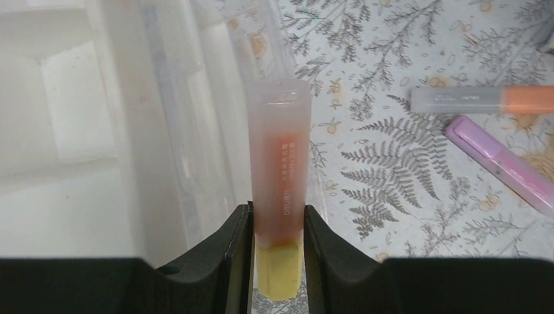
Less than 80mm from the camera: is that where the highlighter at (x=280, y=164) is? No
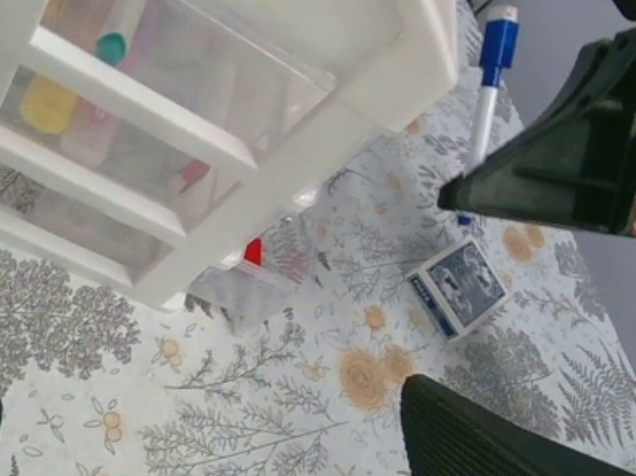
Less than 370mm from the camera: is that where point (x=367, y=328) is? No
